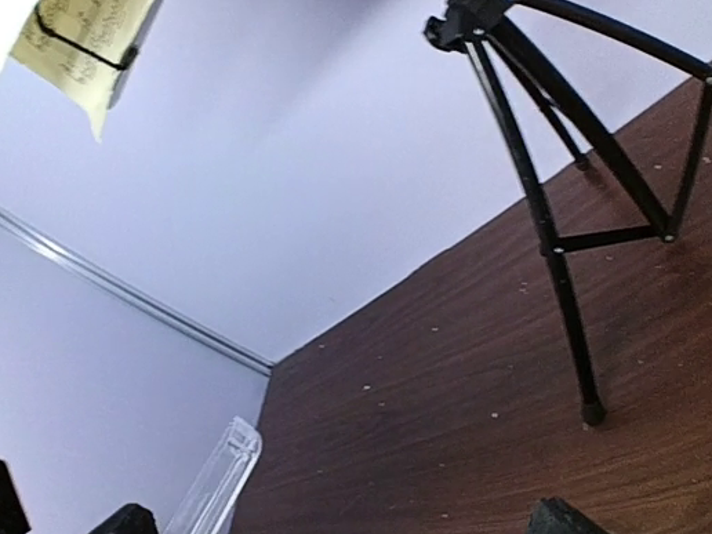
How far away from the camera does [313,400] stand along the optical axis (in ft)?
2.52

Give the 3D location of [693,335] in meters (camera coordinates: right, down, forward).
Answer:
(0.270, 0.052, 0.306)

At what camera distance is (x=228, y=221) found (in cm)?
74.4

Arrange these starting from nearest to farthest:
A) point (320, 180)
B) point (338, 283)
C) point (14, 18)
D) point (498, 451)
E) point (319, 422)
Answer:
point (14, 18)
point (498, 451)
point (320, 180)
point (319, 422)
point (338, 283)

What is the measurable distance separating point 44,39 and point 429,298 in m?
0.55

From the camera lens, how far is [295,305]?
0.86 meters

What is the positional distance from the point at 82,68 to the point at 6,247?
73.2cm

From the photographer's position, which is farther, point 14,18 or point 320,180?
point 320,180

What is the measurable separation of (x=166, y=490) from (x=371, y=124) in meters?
0.74

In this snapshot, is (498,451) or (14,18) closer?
(14,18)

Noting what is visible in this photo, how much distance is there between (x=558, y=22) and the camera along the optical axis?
0.43 m

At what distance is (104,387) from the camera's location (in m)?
0.80

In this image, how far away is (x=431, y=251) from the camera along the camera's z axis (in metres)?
0.71

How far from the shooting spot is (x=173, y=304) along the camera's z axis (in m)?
0.95

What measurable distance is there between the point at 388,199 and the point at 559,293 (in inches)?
14.99

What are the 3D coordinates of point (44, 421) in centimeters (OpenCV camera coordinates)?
(-56.2, 27.7, 68.6)

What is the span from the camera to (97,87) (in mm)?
283

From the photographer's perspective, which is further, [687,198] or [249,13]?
[249,13]

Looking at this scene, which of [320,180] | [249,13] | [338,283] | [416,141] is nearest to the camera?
[249,13]

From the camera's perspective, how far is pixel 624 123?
1.606ft

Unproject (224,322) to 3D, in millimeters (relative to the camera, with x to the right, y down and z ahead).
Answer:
(-277, 116, 956)

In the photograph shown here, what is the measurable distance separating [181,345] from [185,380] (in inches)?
3.08

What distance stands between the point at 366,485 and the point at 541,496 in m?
0.26
